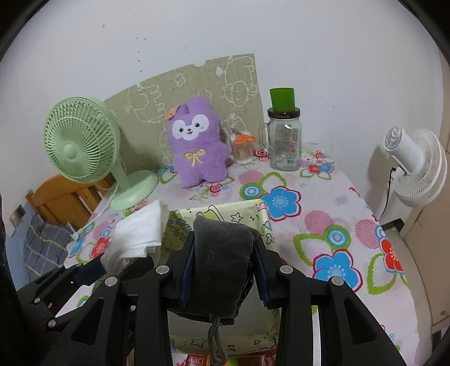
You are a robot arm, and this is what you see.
The purple plush toy — how wide is it in reality?
a: 73 millimeters
b: 116 millimeters
c: 184 millimeters
d: 293 millimeters
Answer:
b: 116 millimeters
Could you figure out which of the white towel and the purple plush toy is farther away?
a: the purple plush toy
b: the white towel
Answer:
a: the purple plush toy
